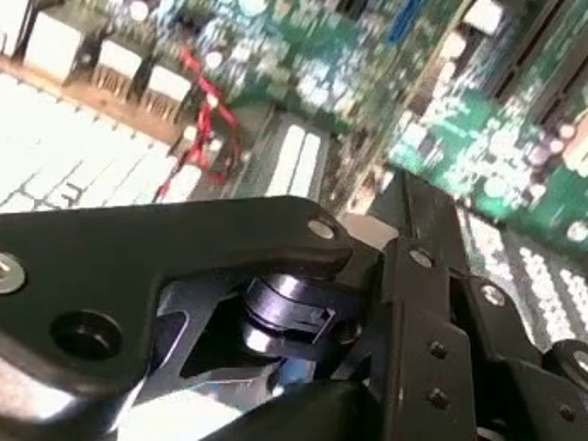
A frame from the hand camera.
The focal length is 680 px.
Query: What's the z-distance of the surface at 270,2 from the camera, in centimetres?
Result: 23.9cm.
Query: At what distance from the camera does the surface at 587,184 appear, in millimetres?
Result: 256mm.
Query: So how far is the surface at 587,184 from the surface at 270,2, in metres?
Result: 0.139m.
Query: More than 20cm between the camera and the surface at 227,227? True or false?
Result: False.
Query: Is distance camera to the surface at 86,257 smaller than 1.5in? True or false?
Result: False.
